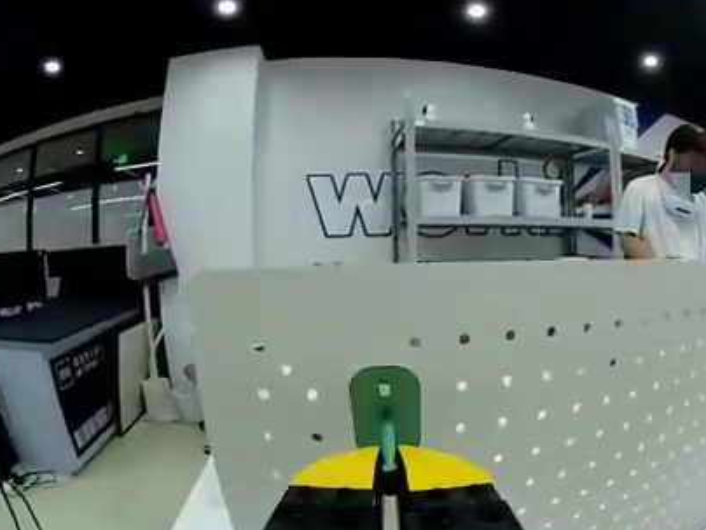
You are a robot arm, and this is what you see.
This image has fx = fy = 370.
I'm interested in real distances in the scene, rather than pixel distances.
- What's the as-the-crow-flies distance from point column 378, row 223 to point column 486, row 186?
- 0.83 m
- What's the distance to point column 161, row 487 from the camera position?
- 1.44 m
- Is point column 472, row 219 nearer to the point the photo was taken from than point column 383, row 184?
- Yes
- How far back is point column 378, row 223 relative to point column 486, row 186, as seen by the camera?
- 0.55 m
- Find the distance between point column 383, row 184 and point column 276, row 520.
- 2.60 m
- Which one is more in the foreground, point column 276, row 520 or point column 205, row 83?
- Point column 276, row 520
- Tell me the distance between point column 161, row 487 and point column 205, row 83.
- 2.50 m
